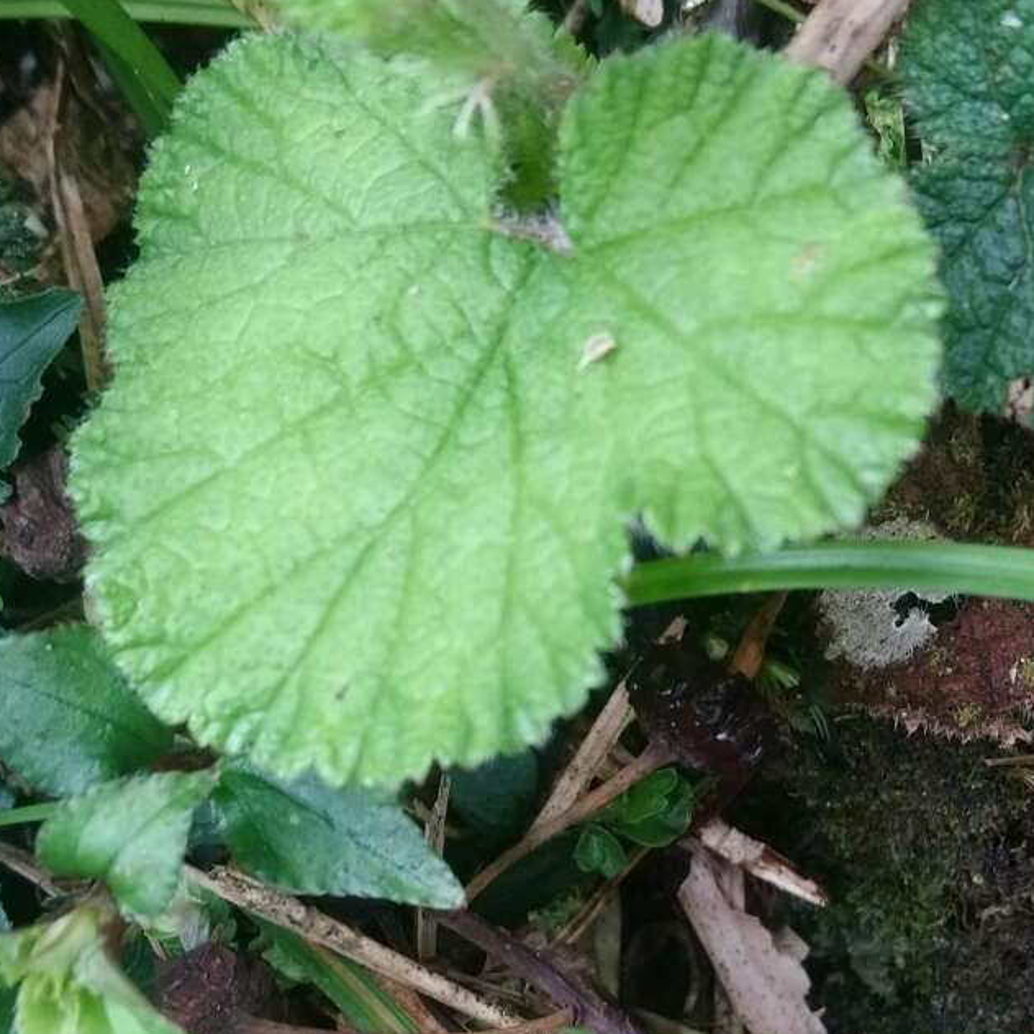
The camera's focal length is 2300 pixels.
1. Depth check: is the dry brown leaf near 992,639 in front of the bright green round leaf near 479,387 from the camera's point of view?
no
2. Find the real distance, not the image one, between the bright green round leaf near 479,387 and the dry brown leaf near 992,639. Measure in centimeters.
about 5 centimeters
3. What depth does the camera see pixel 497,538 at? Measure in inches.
about 6 inches
